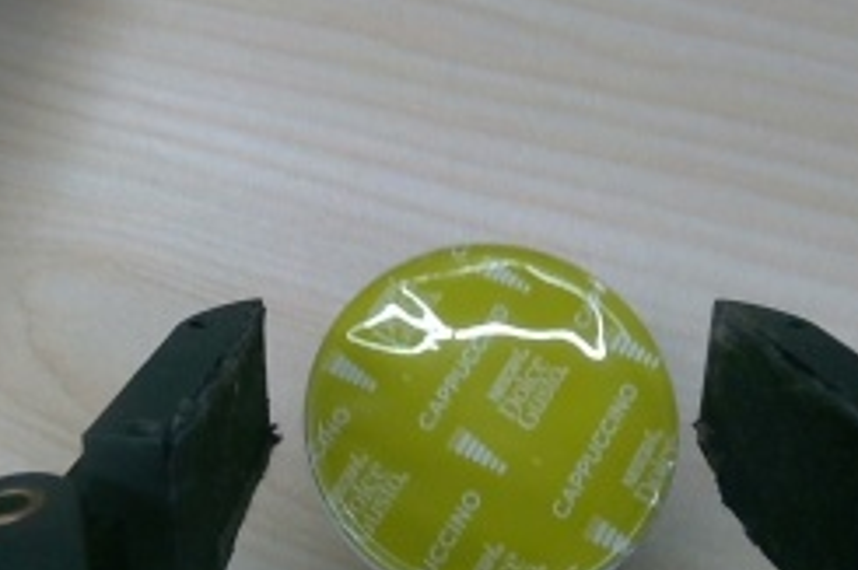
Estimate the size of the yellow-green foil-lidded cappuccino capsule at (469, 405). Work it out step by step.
Physical span: about 4.5 cm
Opposite edges: (358, 295), (621, 557)
Span in the image = sqrt((621 - 358)^2 + (557 - 295)^2) = 371 px
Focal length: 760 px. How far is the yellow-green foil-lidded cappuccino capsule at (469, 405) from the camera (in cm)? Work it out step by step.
Distance = focal length * physical span / span in the image = 760 * 4.5 / 371 = 9.2 cm
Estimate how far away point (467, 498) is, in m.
0.088
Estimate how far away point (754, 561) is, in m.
0.131
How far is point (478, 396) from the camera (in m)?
0.090
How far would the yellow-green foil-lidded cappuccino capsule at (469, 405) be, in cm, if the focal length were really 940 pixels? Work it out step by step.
Distance = focal length * physical span / span in the image = 940 * 4.5 / 371 = 11.4 cm
